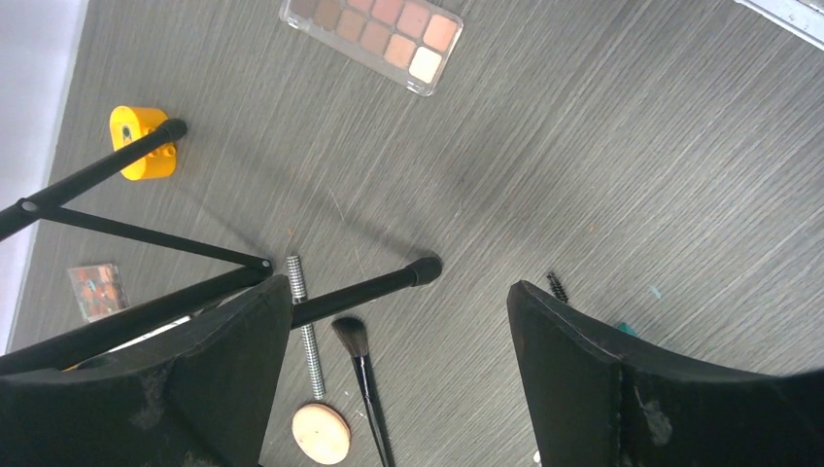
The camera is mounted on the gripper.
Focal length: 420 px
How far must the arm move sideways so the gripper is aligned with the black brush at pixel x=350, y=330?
4.2cm to the left.

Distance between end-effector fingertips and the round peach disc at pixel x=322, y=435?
28.4cm.

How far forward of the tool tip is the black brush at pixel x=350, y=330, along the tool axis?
7.9cm.

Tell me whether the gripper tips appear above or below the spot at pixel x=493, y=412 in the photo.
Above.

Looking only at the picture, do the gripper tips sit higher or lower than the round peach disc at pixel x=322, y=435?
Higher.

